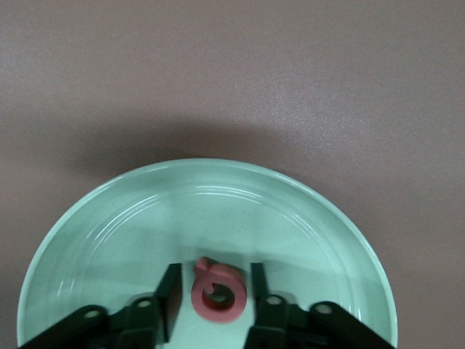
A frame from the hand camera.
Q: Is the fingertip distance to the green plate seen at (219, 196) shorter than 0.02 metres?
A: no
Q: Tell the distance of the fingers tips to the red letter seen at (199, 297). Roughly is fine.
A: 2 centimetres
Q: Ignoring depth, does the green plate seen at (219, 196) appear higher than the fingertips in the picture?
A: yes
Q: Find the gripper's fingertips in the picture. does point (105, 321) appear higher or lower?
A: lower
